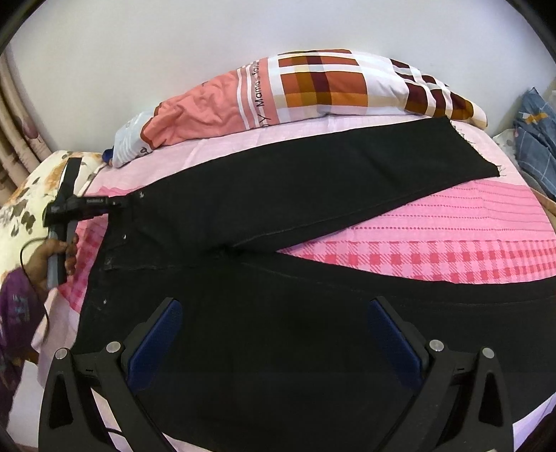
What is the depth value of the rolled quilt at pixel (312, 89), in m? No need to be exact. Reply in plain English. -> From the viewpoint of this photo, the rolled quilt at pixel (312, 89) is 0.36 meters away.
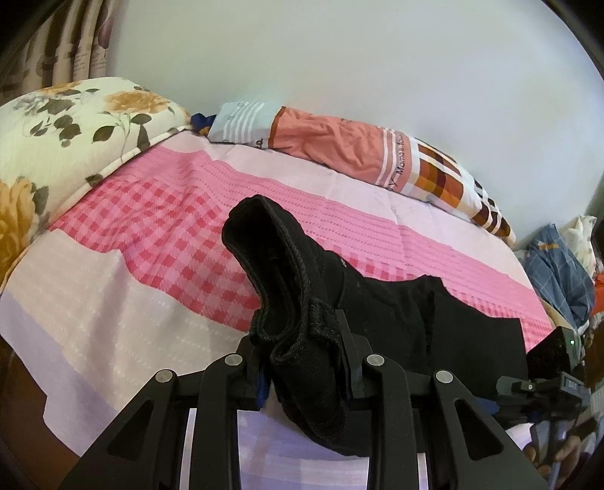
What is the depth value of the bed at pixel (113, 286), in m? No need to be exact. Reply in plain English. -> From the viewpoint of this photo, the bed at pixel (113, 286) is 0.17 meters away.
